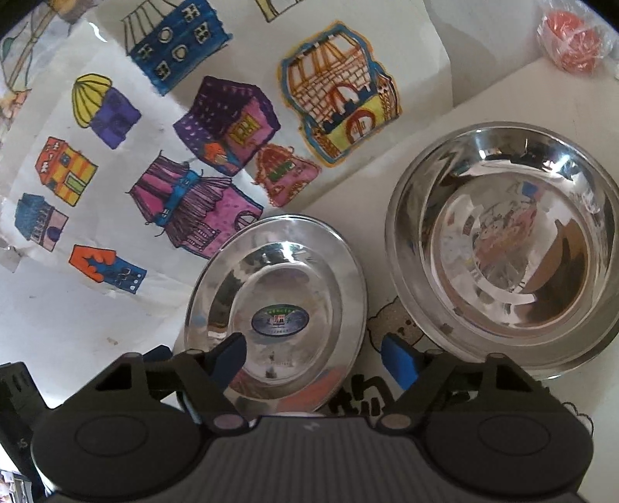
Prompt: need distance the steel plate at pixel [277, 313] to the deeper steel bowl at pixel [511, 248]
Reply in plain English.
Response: The Euclidean distance from the steel plate at pixel [277, 313] to the deeper steel bowl at pixel [511, 248] measures 17.0 cm.

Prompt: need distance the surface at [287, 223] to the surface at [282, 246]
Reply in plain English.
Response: The Euclidean distance from the surface at [287, 223] to the surface at [282, 246] measures 1.8 cm.

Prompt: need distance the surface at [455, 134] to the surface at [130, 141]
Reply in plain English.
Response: The Euclidean distance from the surface at [455, 134] to the surface at [130, 141] measures 21.4 cm.

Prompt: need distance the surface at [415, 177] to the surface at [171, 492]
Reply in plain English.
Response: The Euclidean distance from the surface at [415, 177] to the surface at [171, 492] measures 18.7 cm.

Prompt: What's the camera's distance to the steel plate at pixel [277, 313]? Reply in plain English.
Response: As far as I can tell, the steel plate at pixel [277, 313] is 21.5 cm from the camera.

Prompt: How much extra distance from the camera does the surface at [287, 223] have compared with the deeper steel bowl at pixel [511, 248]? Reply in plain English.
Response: The depth of the surface at [287, 223] exceeds that of the deeper steel bowl at pixel [511, 248] by 7.1 cm.

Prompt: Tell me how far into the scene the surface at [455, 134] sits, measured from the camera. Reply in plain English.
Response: The scene depth at the surface at [455, 134] is 16.1 cm.

